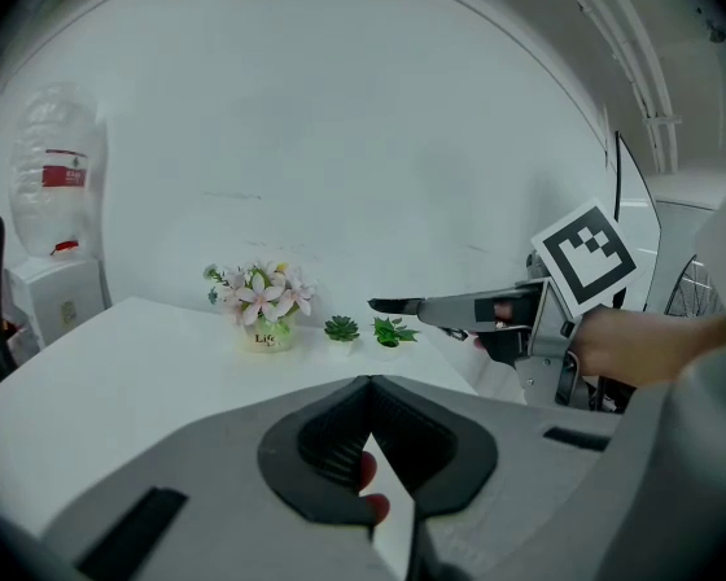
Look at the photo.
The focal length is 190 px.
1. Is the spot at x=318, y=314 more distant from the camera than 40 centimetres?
Yes
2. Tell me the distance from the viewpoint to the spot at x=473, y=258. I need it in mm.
620 millimetres
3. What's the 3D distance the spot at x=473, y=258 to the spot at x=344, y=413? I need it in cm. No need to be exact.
69 centimetres
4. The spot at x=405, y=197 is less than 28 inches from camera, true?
Yes
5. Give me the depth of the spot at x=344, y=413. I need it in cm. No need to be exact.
8 centimetres
